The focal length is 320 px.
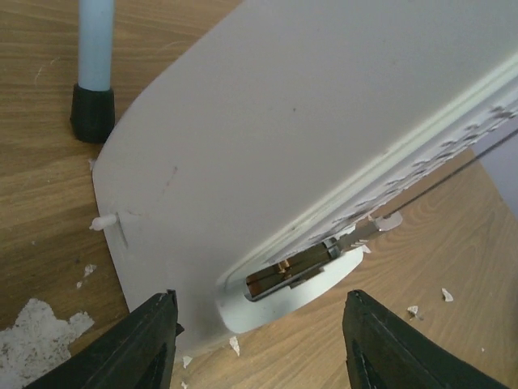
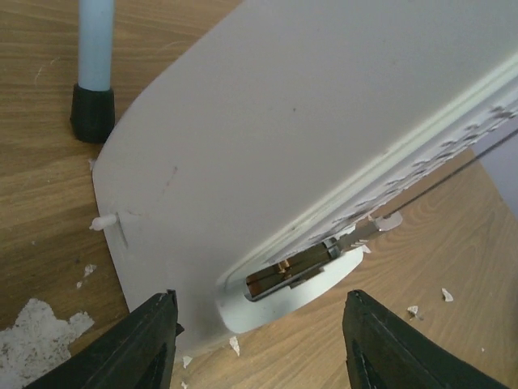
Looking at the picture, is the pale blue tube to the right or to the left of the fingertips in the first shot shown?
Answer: left
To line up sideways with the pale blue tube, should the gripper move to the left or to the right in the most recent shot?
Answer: left
